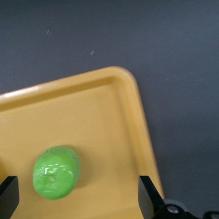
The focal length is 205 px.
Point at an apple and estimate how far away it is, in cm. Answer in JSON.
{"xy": [56, 171], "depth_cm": 27.6}
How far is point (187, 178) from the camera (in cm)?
34.9
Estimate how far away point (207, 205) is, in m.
0.351
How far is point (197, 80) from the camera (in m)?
0.343
